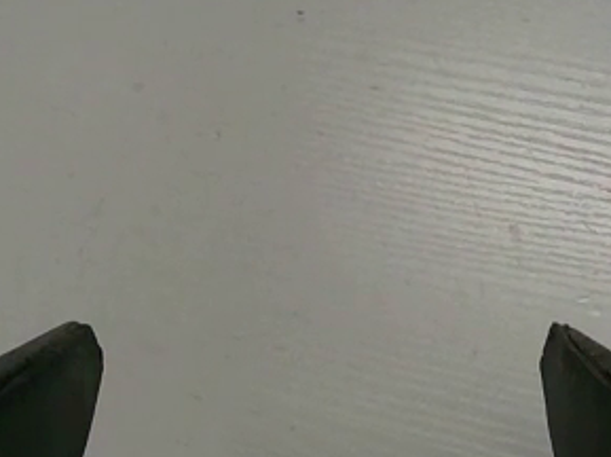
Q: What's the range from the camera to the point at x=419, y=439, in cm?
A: The camera is 26.5 cm from the point at x=419, y=439.
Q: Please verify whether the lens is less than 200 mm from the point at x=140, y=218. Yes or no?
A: no
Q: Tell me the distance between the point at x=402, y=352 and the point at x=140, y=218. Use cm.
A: 11.4 cm or so.
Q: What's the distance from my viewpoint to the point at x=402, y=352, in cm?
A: Depth: 27.1 cm.
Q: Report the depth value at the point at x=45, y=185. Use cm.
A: 33.6 cm, roughly.
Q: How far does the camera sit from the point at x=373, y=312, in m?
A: 0.277 m from the camera.
